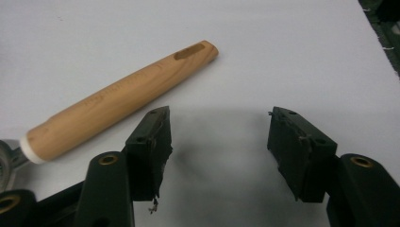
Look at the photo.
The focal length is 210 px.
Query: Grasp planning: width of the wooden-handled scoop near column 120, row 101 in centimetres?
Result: It measures about 2.0 centimetres.
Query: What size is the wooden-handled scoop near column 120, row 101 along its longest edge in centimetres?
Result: close to 11.7 centimetres
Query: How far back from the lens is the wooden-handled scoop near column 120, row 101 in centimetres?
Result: The camera is 11.2 centimetres from the wooden-handled scoop near column 120, row 101.
